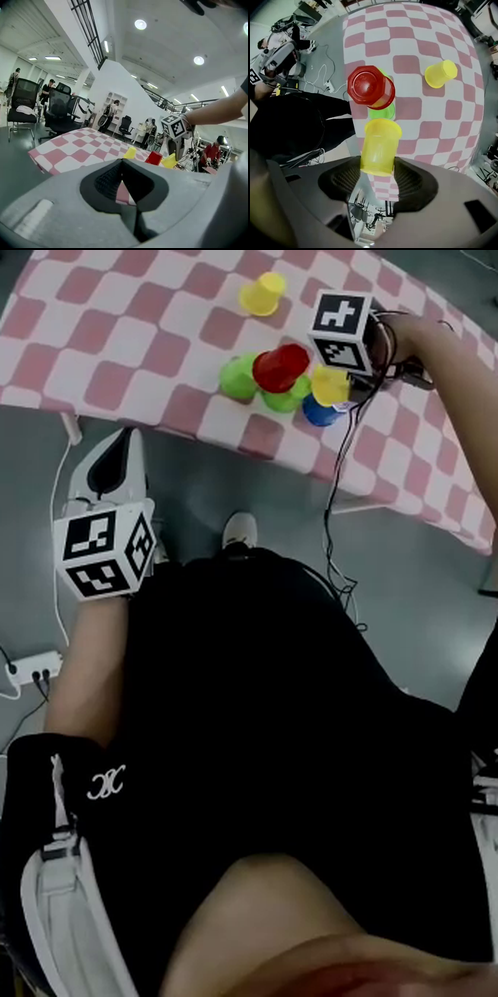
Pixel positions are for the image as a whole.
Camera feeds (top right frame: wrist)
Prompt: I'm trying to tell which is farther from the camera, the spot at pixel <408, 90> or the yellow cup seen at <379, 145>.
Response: spot at pixel <408, 90>

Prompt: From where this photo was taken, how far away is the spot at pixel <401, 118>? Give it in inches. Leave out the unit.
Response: 8.8

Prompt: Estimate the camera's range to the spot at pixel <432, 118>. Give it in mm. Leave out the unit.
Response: 197

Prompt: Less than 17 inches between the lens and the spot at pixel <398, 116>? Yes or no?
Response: yes

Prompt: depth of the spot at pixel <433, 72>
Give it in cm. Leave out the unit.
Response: 12.9

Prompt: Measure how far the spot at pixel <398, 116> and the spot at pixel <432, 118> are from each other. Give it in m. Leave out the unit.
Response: 0.118

